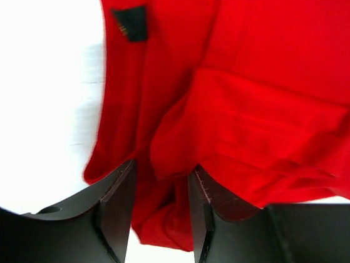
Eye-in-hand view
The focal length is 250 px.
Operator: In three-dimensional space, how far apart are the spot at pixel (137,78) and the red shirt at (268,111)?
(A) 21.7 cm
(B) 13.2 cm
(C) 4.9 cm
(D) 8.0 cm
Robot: (D) 8.0 cm
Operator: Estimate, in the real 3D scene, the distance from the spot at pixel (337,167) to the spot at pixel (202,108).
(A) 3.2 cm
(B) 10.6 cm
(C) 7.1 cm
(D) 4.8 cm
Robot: (B) 10.6 cm
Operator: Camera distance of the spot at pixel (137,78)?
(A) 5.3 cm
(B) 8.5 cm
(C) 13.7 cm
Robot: (C) 13.7 cm
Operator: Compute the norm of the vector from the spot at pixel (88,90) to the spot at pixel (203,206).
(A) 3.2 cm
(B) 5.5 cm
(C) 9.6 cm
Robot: (C) 9.6 cm
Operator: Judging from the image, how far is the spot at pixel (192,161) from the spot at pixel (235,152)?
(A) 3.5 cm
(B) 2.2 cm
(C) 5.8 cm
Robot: (A) 3.5 cm
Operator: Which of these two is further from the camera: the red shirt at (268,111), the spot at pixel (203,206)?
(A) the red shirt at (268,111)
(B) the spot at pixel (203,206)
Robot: (A) the red shirt at (268,111)
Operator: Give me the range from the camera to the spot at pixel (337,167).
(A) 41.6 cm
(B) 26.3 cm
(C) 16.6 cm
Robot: (C) 16.6 cm
